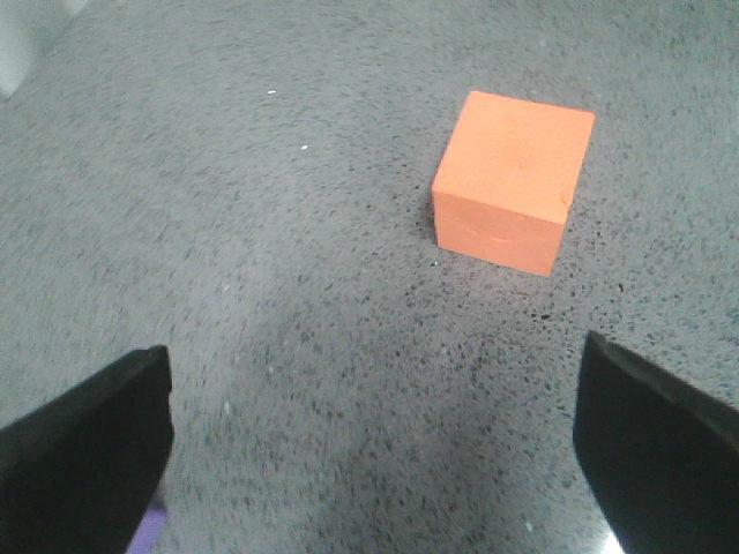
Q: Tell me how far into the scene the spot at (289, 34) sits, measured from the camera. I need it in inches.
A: Roughly 15.8 inches
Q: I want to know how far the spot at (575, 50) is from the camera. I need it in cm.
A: Roughly 35.0 centimetres
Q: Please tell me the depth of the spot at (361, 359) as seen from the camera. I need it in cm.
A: Roughly 29.4 centimetres
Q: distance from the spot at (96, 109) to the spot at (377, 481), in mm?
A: Roughly 315 millimetres
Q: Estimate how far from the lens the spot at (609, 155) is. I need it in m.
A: Roughly 0.316 metres
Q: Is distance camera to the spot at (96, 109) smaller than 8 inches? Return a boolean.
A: False
